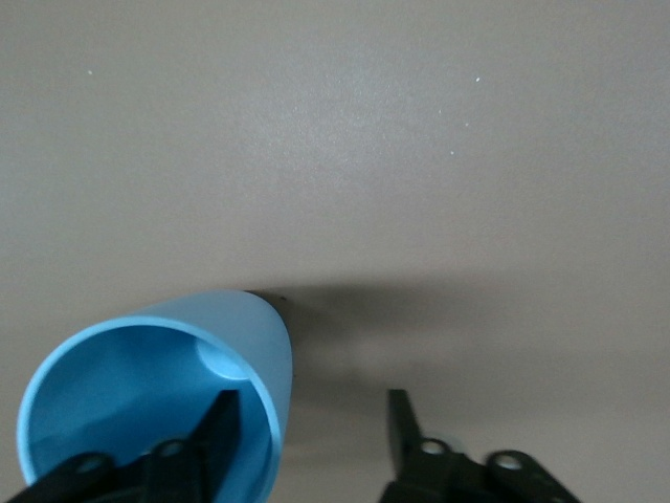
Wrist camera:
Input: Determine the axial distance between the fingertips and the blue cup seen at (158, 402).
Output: 0.9 cm
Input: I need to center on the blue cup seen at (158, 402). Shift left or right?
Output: left
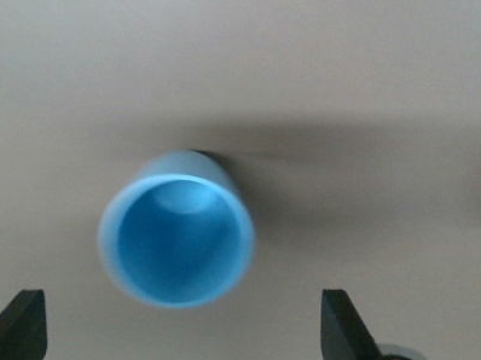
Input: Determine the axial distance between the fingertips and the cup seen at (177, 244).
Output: 15.9 cm
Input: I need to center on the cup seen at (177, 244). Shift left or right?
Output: left
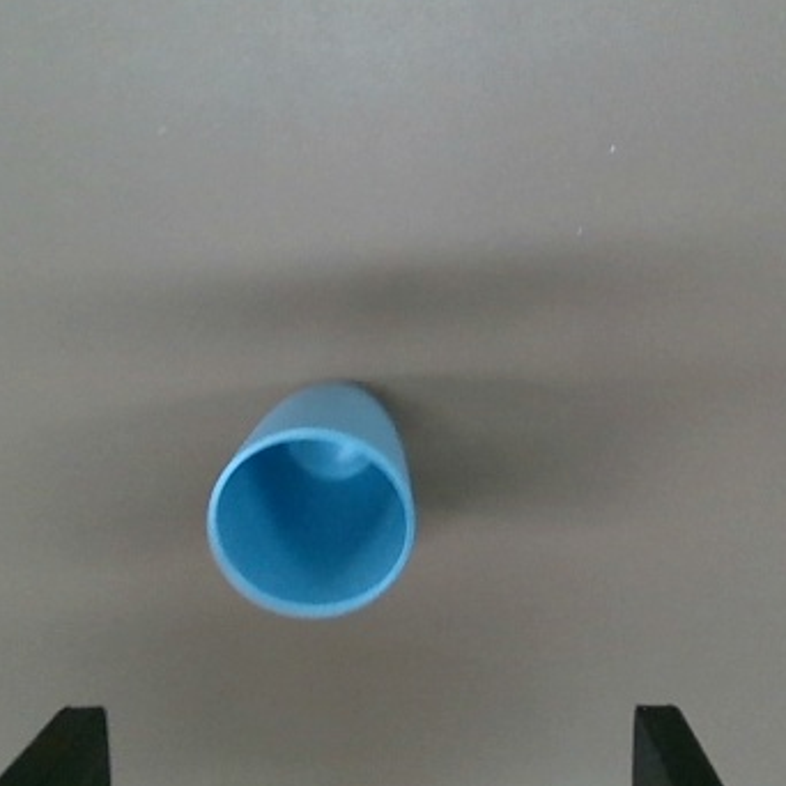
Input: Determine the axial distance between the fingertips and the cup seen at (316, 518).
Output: 25.7 cm
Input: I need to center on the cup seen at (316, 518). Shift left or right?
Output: left
